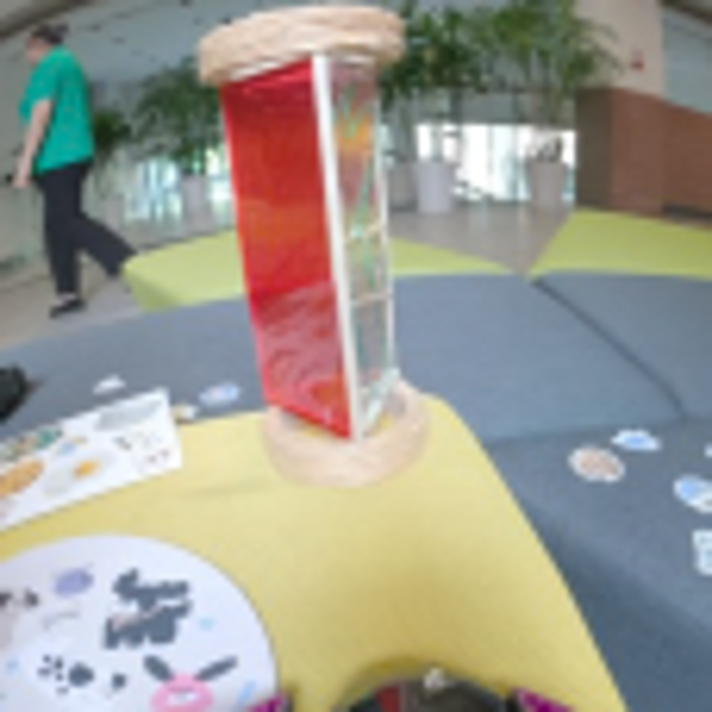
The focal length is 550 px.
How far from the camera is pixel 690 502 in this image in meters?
0.326

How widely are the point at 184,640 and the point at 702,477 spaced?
37.3 cm

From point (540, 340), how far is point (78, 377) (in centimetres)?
56.9

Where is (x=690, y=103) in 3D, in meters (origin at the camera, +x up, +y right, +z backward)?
(2.836, 3.235, -4.314)

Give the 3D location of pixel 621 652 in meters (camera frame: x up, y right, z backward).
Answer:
(-0.158, 0.149, -0.245)

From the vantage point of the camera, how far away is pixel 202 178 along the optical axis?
17.875ft

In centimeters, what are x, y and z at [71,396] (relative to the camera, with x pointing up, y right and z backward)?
(-3.1, -33.5, -58.4)

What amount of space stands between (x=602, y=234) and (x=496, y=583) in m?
1.229

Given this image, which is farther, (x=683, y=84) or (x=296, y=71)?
(x=683, y=84)

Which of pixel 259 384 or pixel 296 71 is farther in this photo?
pixel 259 384

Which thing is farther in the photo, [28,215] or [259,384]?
[28,215]

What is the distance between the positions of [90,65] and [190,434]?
698.0 cm

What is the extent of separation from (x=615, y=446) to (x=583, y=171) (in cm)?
513.2

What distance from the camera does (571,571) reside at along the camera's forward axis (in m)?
0.294

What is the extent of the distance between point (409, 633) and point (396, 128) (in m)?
5.009

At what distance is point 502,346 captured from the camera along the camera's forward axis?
0.617 metres

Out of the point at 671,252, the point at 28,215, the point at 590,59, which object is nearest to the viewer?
the point at 671,252

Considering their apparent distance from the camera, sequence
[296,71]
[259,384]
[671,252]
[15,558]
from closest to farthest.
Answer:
[296,71]
[15,558]
[259,384]
[671,252]

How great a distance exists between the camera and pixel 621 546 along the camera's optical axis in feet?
0.987

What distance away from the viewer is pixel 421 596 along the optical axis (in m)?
0.225

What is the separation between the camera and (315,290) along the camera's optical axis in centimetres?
27.6

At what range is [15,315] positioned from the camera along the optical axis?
3041mm

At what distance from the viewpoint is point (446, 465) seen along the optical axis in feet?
1.049
